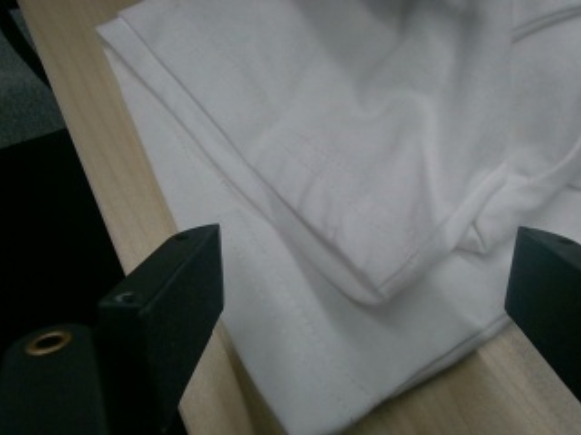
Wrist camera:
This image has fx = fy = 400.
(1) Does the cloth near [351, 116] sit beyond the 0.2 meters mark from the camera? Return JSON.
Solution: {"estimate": false}
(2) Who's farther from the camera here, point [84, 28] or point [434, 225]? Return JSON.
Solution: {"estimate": "point [84, 28]"}
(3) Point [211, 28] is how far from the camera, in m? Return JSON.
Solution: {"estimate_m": 0.188}
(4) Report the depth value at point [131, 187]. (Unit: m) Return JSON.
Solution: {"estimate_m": 0.141}
